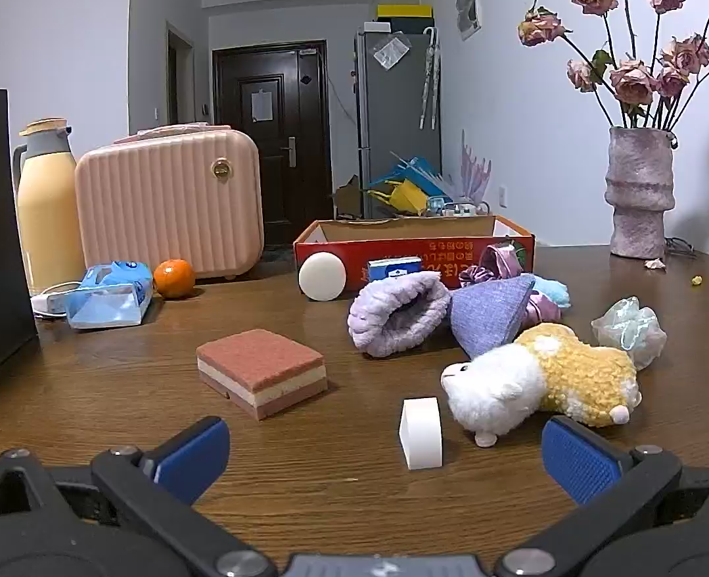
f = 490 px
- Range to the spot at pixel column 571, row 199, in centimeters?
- 150 cm
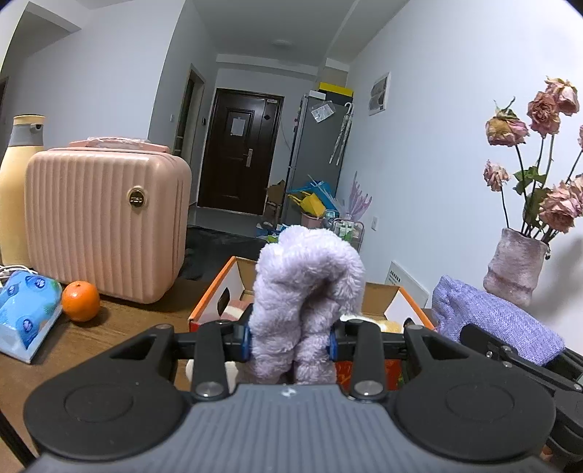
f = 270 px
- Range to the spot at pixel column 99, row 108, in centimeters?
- 203 cm
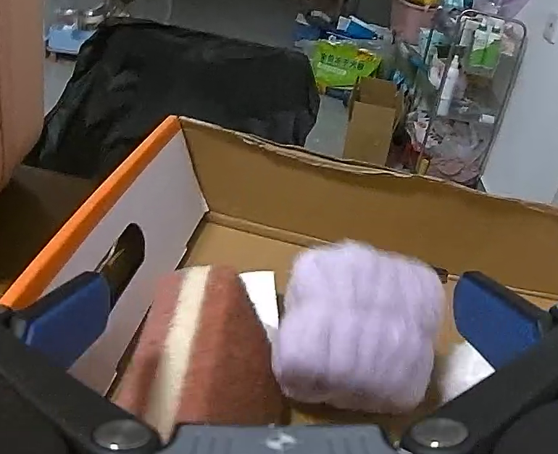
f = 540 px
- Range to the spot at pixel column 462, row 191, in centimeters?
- 31 cm
